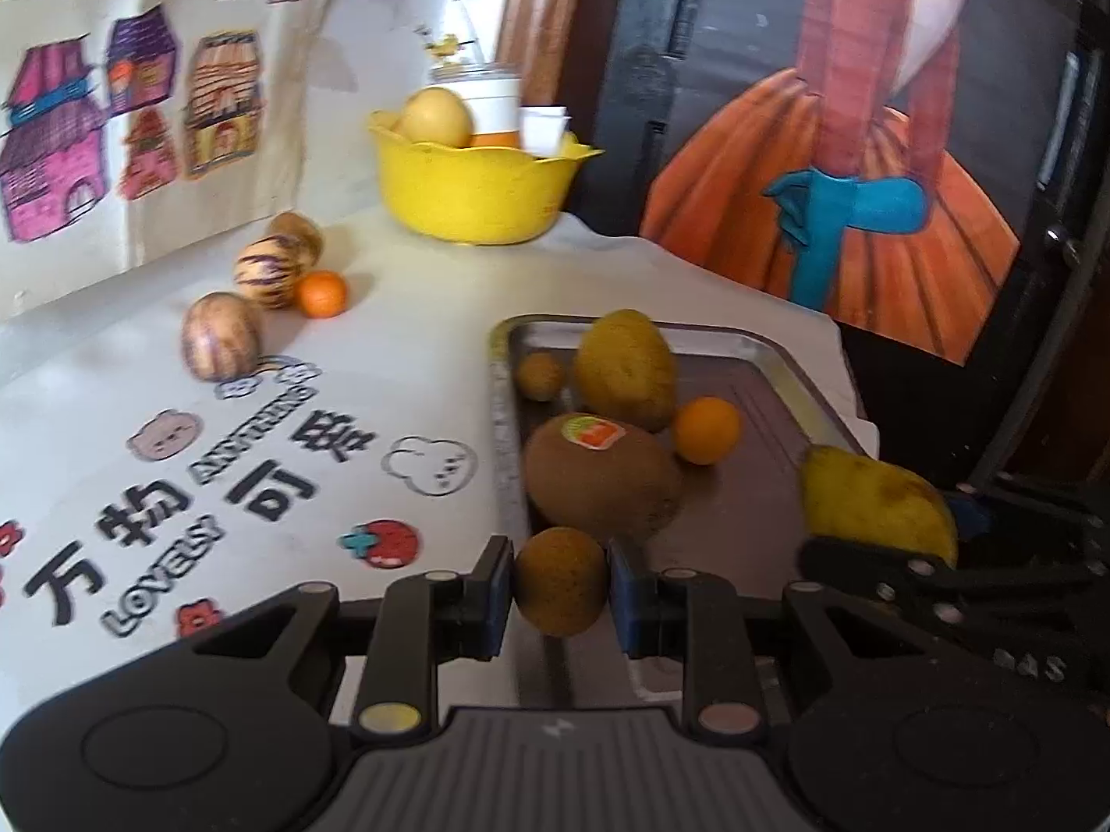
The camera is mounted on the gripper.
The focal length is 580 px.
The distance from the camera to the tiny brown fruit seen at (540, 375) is 30.5 centimetres.
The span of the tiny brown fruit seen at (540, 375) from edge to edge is 2.7 centimetres.
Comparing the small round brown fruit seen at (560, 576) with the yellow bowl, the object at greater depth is the yellow bowl.
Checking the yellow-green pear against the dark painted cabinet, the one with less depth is the yellow-green pear.
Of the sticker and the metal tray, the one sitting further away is the metal tray.
